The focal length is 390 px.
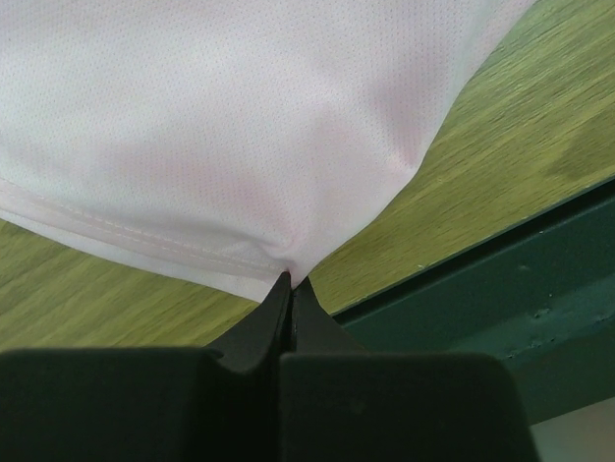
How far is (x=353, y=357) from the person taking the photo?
3.3cm

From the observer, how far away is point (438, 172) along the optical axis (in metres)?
0.146

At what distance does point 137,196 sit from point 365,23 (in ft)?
0.337

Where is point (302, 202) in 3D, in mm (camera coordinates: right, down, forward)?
(-2, -11, 149)

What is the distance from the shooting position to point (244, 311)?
179 mm

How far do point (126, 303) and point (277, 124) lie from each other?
109 mm

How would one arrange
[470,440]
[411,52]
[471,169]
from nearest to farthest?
1. [470,440]
2. [411,52]
3. [471,169]

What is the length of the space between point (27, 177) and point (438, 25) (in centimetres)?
15.9

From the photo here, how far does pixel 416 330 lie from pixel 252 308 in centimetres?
7.9

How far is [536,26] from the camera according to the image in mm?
122

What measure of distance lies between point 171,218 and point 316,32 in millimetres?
87

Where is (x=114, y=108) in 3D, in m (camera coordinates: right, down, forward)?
(-0.068, -0.043, 0.136)

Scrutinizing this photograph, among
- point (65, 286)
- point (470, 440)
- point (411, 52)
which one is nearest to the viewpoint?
point (470, 440)

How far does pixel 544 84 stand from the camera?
0.429 ft

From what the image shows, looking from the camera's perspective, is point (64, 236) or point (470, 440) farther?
point (64, 236)

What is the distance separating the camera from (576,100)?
0.134 meters

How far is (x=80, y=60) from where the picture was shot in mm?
129

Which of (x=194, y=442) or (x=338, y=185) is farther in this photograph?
(x=338, y=185)

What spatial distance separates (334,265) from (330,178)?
4.1 cm

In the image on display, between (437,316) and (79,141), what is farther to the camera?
(437,316)

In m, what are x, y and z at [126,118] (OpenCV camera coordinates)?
(-0.065, -0.040, 0.137)

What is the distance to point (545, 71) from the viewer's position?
0.129 metres

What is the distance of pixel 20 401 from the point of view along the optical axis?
0.031 meters
